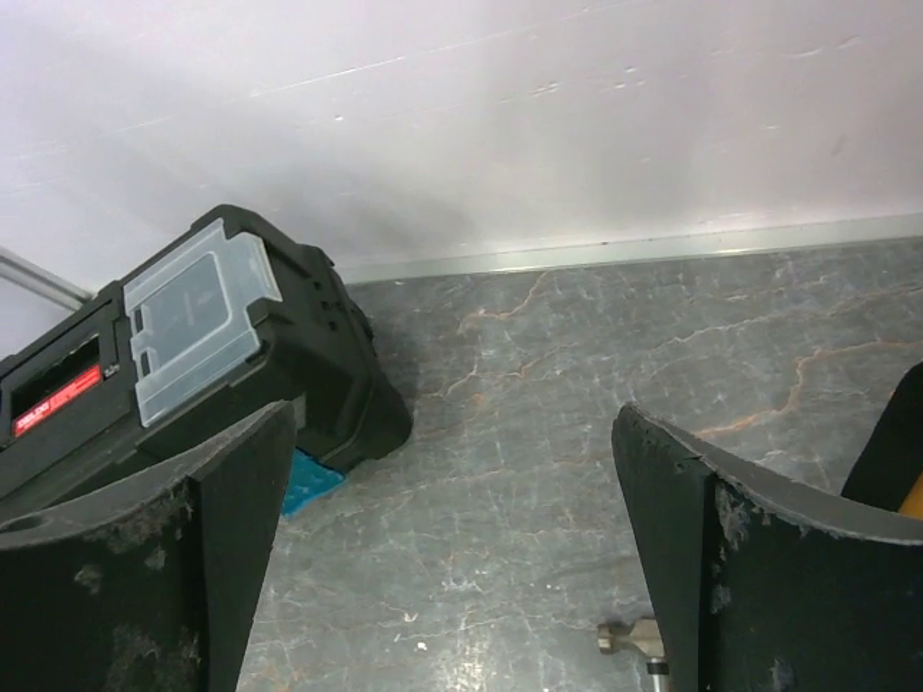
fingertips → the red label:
0.402 m
